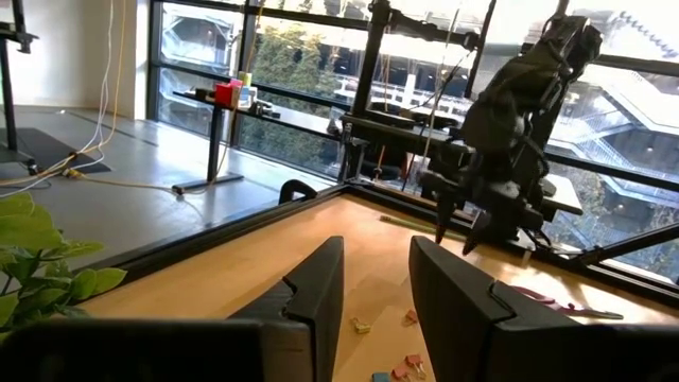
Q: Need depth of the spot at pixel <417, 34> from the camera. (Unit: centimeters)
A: 119.0 centimeters
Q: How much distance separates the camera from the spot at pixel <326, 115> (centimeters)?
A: 373.6 centimeters
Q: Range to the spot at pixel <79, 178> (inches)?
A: 102.8 inches
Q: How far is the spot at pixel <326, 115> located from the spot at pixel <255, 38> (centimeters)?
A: 126.2 centimeters
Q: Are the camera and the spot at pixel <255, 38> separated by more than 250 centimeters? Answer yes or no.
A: Yes
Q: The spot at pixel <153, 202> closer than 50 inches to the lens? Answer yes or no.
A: No
